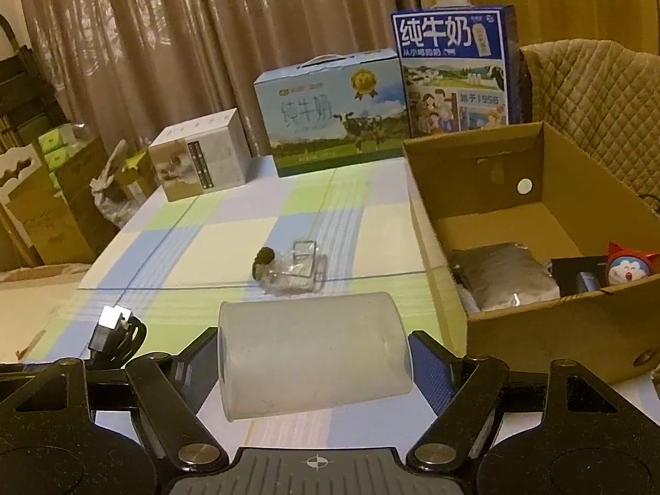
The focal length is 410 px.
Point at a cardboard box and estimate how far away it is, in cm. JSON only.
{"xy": [331, 110], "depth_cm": 72.3}
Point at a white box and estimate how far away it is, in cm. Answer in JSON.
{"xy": [199, 156], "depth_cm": 77.7}
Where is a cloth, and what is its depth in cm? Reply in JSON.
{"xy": [606, 95], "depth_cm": 65.8}
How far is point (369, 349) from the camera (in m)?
0.131
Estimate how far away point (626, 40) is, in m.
0.622
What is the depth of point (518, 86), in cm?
64.7
